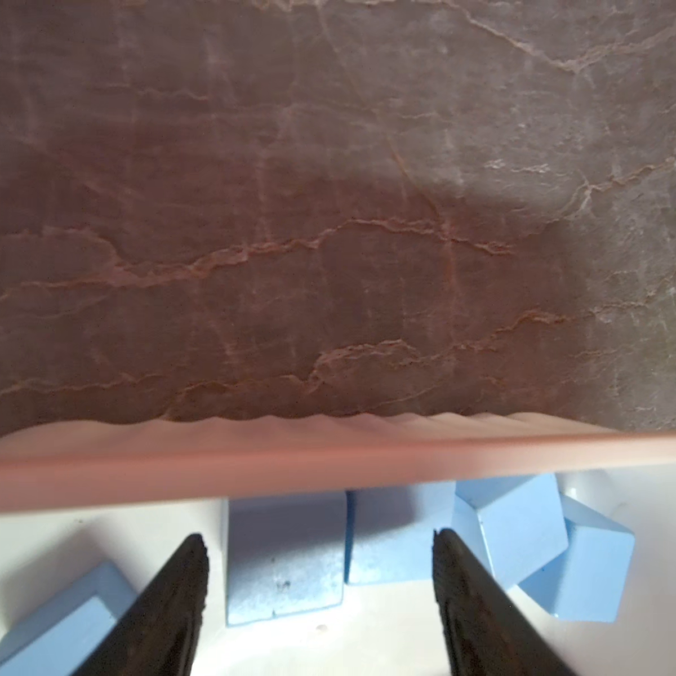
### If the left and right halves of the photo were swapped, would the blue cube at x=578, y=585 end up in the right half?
no

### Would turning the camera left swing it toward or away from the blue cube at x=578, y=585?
away from

